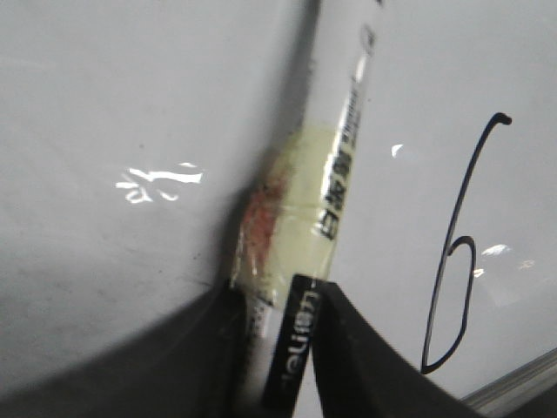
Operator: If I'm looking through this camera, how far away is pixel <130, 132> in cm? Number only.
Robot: 10.3
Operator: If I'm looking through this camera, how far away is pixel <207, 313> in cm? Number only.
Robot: 9.6
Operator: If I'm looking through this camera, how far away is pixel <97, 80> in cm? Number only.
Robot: 9.5
